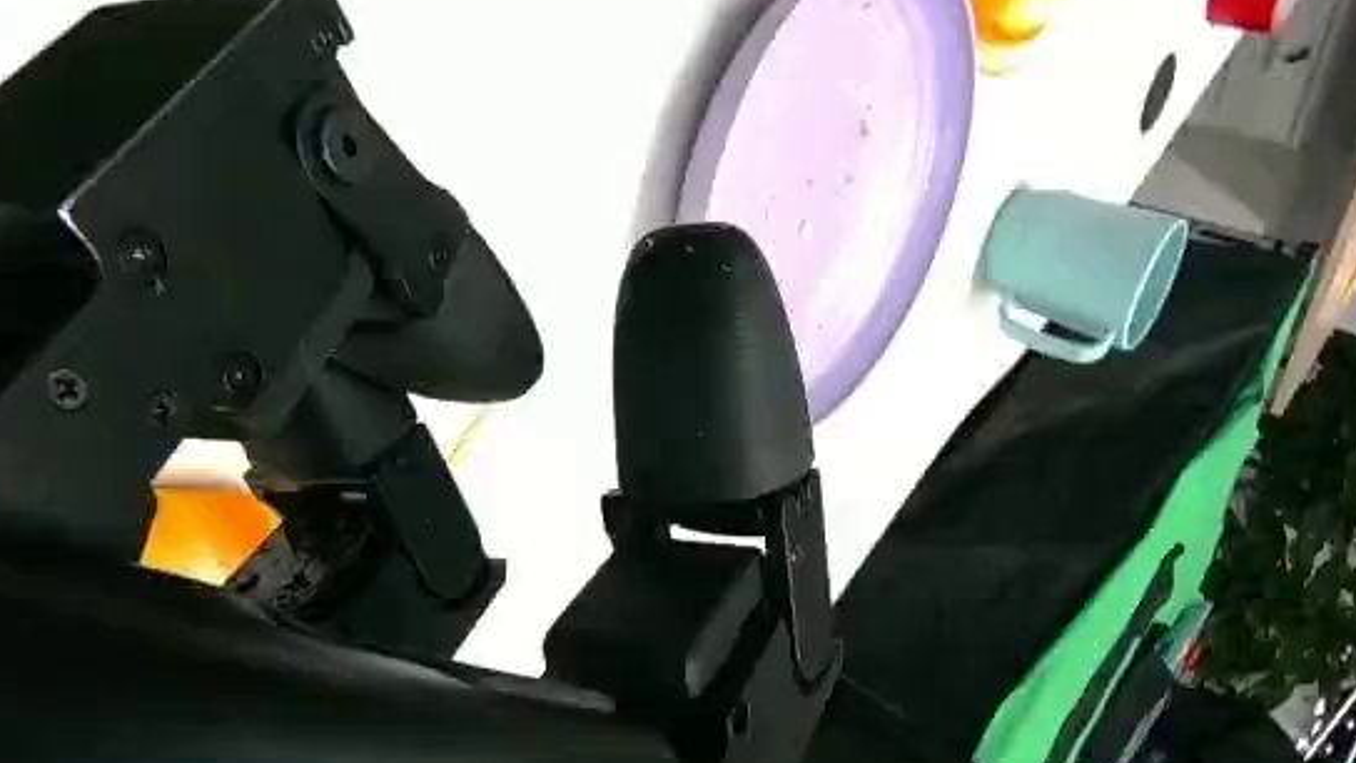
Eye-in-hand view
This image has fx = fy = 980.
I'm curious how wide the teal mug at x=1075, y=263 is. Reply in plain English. Around 11.6cm across.
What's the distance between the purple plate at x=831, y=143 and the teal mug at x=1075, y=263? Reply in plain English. 22.3cm
